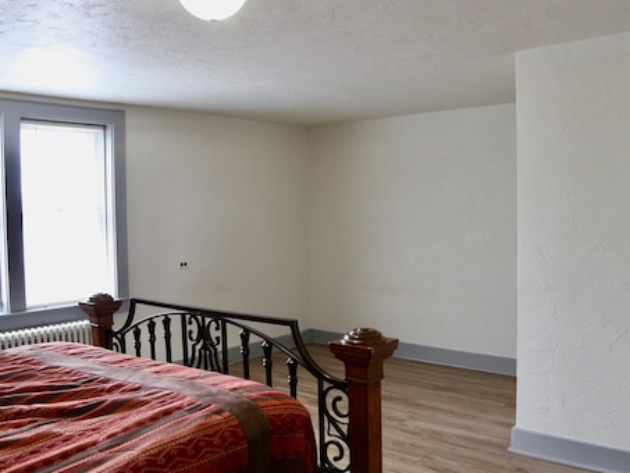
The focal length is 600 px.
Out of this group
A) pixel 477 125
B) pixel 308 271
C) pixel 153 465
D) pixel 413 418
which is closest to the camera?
pixel 153 465

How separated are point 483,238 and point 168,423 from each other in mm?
4217

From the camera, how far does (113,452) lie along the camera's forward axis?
1651 millimetres

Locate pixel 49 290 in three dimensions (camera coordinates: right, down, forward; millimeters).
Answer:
(-2027, 409, 4518)

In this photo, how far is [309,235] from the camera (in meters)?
6.71

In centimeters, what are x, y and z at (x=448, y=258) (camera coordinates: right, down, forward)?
(124, 20, 571)

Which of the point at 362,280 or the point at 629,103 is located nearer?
the point at 629,103

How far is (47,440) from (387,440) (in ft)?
8.41

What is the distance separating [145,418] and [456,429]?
2764mm

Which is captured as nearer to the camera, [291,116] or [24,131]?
[24,131]

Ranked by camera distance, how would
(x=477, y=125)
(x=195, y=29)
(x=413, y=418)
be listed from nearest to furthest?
(x=195, y=29) → (x=413, y=418) → (x=477, y=125)

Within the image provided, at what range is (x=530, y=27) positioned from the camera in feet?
9.99

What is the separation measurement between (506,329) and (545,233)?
2124 millimetres

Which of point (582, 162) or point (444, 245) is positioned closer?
point (582, 162)

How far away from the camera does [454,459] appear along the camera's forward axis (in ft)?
11.8

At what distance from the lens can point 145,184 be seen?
5.08 meters

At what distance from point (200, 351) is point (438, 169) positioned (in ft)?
11.7

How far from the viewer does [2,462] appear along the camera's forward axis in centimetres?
161

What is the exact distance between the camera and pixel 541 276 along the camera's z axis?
3.51 meters

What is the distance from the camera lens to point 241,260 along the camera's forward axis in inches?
234

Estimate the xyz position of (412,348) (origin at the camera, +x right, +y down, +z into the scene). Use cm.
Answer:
(94, 109, 595)

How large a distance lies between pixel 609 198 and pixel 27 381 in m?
2.97

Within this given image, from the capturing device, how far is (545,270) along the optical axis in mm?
3498
